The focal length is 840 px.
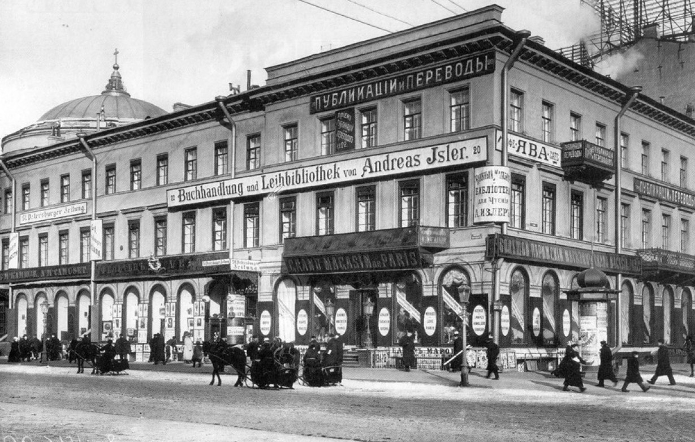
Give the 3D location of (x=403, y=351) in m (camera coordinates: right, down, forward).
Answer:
(2.14, 5.00, 32.28)

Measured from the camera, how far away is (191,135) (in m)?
44.1

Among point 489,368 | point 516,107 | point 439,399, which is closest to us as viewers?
point 439,399

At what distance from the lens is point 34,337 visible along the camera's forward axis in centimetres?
5221

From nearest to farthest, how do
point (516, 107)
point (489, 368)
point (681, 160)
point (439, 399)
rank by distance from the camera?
point (439, 399)
point (489, 368)
point (516, 107)
point (681, 160)

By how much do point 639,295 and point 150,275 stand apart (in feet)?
80.9

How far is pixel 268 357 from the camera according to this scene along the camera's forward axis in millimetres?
24041

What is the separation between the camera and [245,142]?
135ft

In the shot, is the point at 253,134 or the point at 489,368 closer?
the point at 489,368

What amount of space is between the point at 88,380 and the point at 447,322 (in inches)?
524

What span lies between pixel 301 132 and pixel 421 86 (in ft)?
22.4

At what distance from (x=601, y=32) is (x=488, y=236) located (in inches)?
618

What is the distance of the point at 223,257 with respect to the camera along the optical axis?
41045 millimetres

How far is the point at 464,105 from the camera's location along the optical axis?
32.9 metres

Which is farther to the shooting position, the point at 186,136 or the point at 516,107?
the point at 186,136

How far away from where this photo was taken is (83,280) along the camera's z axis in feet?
160

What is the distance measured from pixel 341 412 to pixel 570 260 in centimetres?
1963

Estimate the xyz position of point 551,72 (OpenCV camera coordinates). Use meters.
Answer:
(8.42, -6.13, 34.71)

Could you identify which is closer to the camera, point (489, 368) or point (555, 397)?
point (555, 397)

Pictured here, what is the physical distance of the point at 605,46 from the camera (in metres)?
20.6

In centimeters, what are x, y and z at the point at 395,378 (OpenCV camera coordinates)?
(157, 520, 2794)

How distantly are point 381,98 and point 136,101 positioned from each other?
114 ft

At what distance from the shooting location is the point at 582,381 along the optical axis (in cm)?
2384
